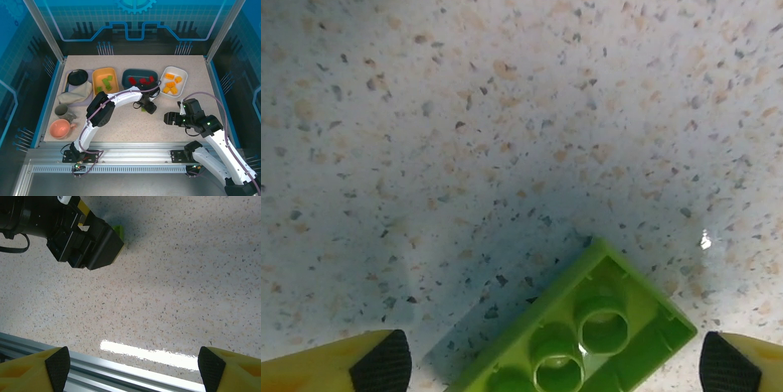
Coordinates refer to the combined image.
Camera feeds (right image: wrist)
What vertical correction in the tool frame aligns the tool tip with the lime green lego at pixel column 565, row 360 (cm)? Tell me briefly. 0.7cm down in the tool frame.
